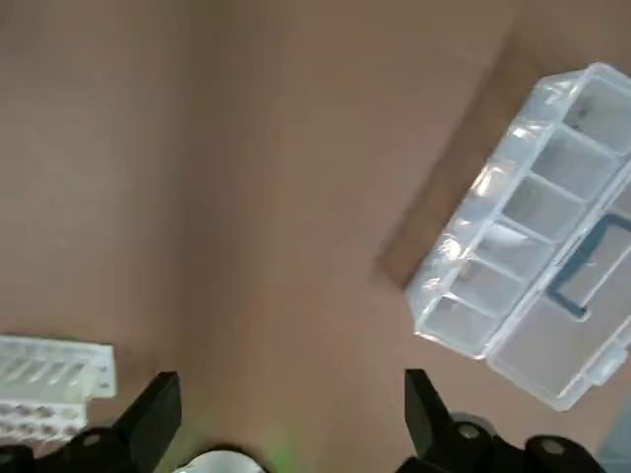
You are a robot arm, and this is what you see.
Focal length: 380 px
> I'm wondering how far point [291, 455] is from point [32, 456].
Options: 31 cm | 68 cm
68 cm
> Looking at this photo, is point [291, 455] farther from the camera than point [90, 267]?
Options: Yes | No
Yes
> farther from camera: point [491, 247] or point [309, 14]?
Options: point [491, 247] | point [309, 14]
point [491, 247]
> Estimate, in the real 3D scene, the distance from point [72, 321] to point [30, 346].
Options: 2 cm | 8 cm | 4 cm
8 cm
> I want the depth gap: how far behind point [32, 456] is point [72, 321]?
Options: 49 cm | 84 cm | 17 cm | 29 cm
49 cm
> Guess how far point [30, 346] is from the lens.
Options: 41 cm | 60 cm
60 cm
